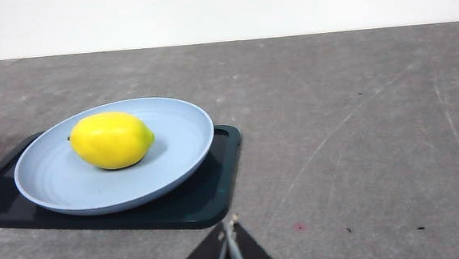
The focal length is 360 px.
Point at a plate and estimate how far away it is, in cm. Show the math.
Position in the image: (53, 178)
Opposite edges: (16, 185), (213, 129)
Span in pixels = √((213 − 16)² + (185 − 129)²) = 205 px
Real span ≈ 19.0 cm
Distance = focal length × real span ÷ span in pixels = 360 × 19.0 ÷ 205 = 33.4 cm
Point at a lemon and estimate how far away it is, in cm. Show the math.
Position in the image: (112, 140)
Opposite edges: (69, 140), (153, 140)
Span in pixels = 153 − 69 = 84 px
Real span ≈ 7.9 cm
Distance = focal length × real span ÷ span in pixels = 360 × 7.9 ÷ 84 = 33.9 cm
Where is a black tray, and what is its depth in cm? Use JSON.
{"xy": [197, 204], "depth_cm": 31.4}
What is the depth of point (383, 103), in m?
0.433
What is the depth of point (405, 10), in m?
0.666
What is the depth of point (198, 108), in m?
0.401
